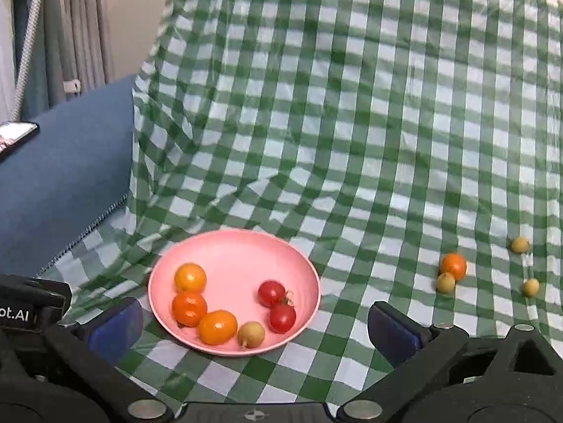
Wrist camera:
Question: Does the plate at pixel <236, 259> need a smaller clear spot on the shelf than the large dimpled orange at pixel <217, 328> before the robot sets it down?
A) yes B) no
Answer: B

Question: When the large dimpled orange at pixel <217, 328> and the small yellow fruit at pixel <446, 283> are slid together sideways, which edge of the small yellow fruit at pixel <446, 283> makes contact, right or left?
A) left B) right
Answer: A

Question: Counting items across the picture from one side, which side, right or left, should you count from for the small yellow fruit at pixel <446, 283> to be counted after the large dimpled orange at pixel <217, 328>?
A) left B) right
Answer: A

